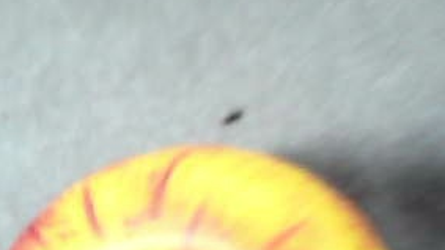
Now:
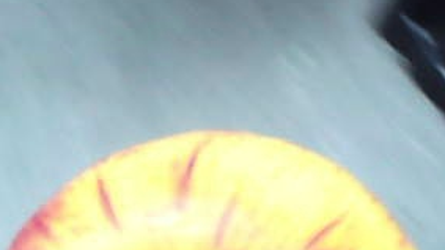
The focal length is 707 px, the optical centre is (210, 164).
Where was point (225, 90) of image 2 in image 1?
out of view
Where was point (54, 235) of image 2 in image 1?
moved
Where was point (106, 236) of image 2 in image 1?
moved
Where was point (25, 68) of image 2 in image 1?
out of view
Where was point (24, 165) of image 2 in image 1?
out of view
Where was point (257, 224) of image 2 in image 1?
moved
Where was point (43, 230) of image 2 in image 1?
moved
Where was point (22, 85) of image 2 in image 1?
out of view
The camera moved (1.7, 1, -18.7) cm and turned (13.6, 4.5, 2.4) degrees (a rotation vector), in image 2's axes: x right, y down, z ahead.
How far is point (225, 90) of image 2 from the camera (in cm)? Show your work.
In image 1: out of view, so can't triangulate
Depth ≈ 37.0 cm
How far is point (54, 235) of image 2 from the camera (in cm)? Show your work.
In image 1: it moved, so can't triangulate
Depth ≈ 10.1 cm
